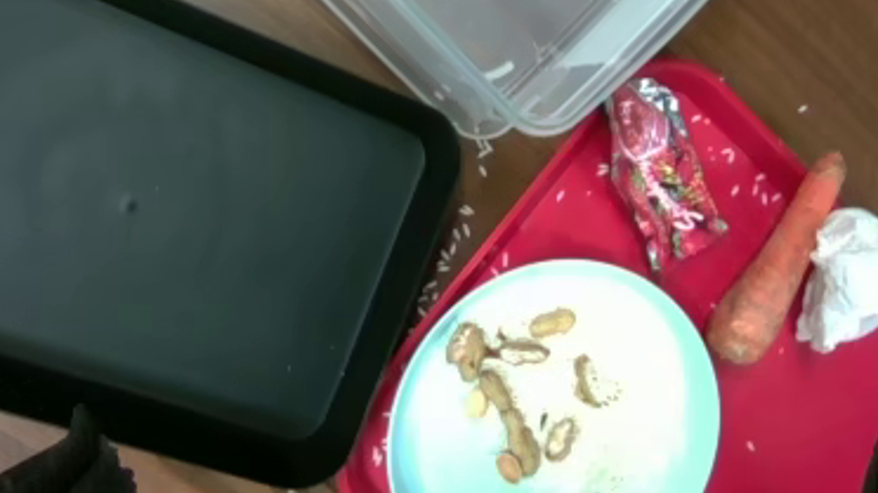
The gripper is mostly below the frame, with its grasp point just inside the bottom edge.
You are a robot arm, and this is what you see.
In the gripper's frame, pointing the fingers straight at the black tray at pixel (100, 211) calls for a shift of 18.2 cm to the left and 8.5 cm down.
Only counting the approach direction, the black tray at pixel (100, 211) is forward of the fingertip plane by 24.1 cm.
